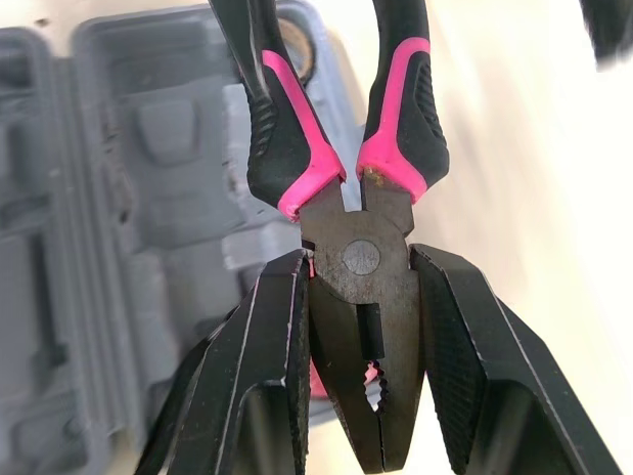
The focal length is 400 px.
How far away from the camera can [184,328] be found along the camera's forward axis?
16.0 cm

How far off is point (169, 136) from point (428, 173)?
130mm

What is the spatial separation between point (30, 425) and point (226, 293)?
8.4 centimetres

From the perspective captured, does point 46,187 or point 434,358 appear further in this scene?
point 46,187

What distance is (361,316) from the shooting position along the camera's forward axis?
84 millimetres

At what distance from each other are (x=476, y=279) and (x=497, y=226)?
0.448 feet

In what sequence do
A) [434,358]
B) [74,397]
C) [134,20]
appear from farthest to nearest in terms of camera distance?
1. [134,20]
2. [74,397]
3. [434,358]

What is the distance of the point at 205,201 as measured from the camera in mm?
176

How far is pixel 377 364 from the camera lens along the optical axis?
83 mm

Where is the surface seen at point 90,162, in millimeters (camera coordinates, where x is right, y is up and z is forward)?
(-94, 31, 166)

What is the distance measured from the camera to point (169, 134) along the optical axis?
0.588 feet

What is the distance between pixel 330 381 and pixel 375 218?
36mm

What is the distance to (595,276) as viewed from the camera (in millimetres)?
199

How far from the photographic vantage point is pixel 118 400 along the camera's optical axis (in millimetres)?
149

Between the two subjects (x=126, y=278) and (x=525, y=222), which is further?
(x=525, y=222)

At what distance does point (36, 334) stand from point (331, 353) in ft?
0.43

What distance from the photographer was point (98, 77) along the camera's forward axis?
0.582 feet

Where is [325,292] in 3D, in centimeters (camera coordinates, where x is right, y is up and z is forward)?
(0.2, -1.2, 8.6)

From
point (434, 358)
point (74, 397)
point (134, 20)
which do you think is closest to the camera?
point (434, 358)

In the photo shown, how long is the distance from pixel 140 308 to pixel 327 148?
107mm

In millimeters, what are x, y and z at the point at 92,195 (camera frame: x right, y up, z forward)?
(-91, 17, 163)

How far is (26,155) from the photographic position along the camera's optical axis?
0.17m
